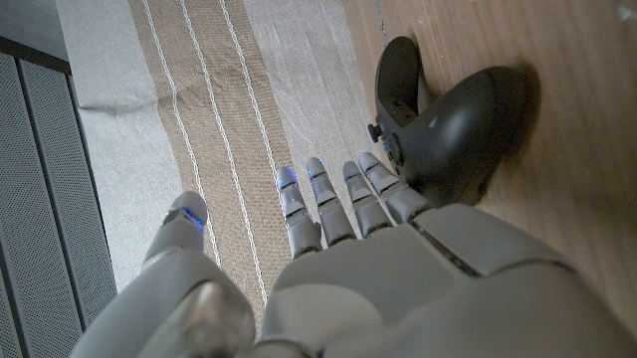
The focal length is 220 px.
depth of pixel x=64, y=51 Its depth is about 1.234 metres.
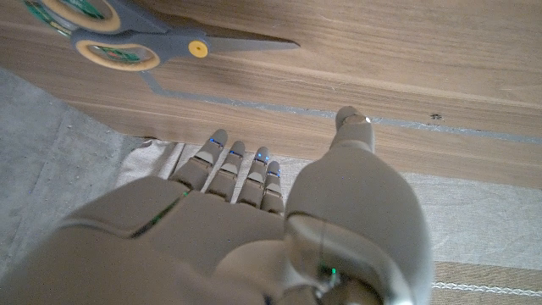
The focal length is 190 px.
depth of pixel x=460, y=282 Its depth is about 0.493 metres.
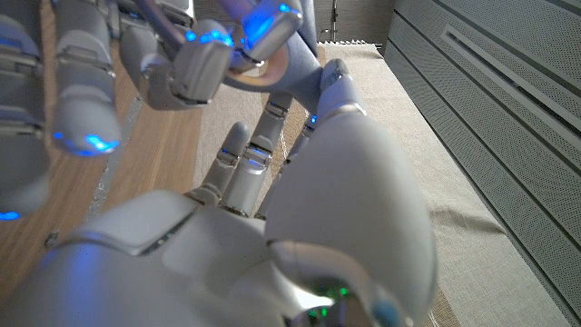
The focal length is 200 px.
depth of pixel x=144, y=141 Its depth is about 0.346 metres.
